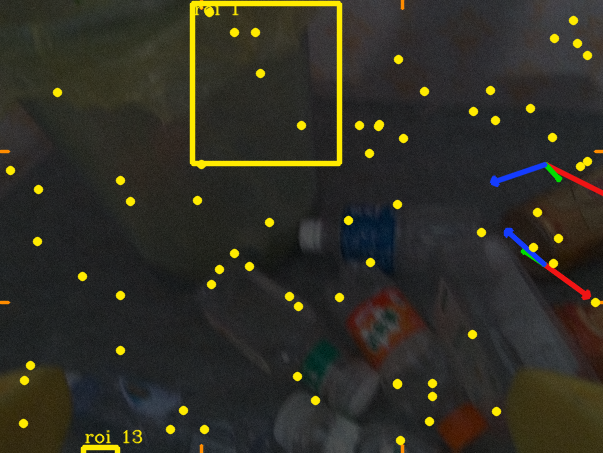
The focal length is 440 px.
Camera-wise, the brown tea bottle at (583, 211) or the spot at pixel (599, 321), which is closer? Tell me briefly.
Looks like the spot at pixel (599, 321).
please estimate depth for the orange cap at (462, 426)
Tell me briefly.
About 0.291 m from the camera.
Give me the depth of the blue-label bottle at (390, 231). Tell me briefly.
Roughly 0.385 m from the viewpoint.
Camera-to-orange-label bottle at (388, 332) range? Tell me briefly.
Estimated at 0.323 m.
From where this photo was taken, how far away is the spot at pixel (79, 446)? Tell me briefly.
Close to 0.354 m.
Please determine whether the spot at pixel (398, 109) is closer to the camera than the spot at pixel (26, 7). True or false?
false
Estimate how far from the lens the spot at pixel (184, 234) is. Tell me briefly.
0.372 m.
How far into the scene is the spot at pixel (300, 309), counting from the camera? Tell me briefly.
Looks like 0.353 m.
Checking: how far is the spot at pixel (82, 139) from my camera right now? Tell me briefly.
0.300 m or so.
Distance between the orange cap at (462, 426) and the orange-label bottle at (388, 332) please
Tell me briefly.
Around 0.075 m, point to point.
